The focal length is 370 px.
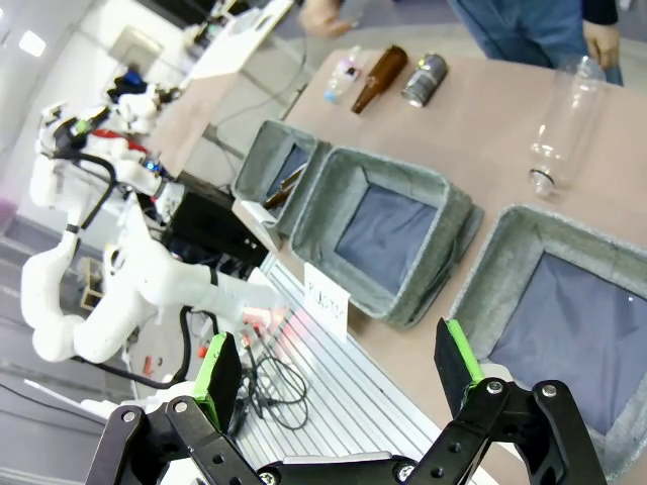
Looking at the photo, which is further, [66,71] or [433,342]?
[66,71]

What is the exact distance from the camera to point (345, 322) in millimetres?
583

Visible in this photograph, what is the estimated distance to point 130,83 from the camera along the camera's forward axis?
437.9 cm

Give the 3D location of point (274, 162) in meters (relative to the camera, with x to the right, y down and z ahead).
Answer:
(-0.135, -0.241, 0.981)

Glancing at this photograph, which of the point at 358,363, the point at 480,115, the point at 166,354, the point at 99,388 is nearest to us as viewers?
the point at 480,115

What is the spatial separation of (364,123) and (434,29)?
1919 millimetres

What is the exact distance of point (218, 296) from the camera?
94.4 centimetres

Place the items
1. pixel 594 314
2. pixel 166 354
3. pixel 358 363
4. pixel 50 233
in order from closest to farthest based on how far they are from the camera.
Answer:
pixel 594 314
pixel 358 363
pixel 166 354
pixel 50 233

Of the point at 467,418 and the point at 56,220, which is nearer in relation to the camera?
the point at 467,418

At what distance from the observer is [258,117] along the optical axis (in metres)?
2.791

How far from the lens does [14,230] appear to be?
3.980m

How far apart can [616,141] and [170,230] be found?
1963mm

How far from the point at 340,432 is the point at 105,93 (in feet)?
18.361

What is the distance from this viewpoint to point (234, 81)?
177.3 cm

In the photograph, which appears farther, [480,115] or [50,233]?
[50,233]

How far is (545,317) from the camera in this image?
0.411 metres

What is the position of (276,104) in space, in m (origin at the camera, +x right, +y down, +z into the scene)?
(-0.390, -1.199, 2.858)

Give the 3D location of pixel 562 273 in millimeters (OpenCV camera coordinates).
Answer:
(311, 29, 412)

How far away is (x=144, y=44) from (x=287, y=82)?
130.75 inches

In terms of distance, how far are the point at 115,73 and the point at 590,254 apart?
19.230ft

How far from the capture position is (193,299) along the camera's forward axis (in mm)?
910

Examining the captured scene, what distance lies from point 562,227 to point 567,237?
3.2 centimetres

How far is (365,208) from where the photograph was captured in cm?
71.2
